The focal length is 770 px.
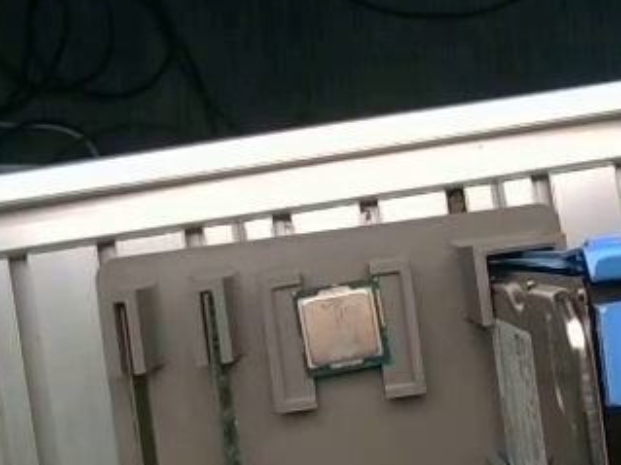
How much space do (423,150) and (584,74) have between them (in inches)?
36.27

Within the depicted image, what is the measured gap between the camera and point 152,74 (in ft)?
3.962

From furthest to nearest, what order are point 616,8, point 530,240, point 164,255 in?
point 616,8 → point 164,255 → point 530,240

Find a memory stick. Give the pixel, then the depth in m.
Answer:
[230,444], 0.325 m

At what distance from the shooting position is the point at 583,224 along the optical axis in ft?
1.123

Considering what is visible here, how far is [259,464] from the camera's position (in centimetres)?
34.0

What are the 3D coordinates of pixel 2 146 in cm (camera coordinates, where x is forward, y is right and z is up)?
(122.3, -46.3, 13.0)

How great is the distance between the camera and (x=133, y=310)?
1.059 ft

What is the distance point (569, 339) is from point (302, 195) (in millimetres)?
177

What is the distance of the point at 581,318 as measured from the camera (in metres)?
0.195

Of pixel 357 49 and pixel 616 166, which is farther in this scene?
pixel 357 49

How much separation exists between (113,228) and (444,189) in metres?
0.150

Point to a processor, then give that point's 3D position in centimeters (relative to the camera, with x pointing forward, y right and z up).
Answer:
(341, 327), at (32.8, 1.4, -4.1)

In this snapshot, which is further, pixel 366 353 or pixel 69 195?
pixel 69 195

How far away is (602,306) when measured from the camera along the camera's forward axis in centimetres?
18.5

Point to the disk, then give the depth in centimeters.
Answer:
(551, 386), 22.0 centimeters

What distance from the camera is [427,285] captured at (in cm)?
33.7

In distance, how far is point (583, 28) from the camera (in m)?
1.166

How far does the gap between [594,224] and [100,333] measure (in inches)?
9.00

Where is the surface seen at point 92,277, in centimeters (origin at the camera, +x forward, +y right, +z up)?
(35.6, -9.6, -2.0)
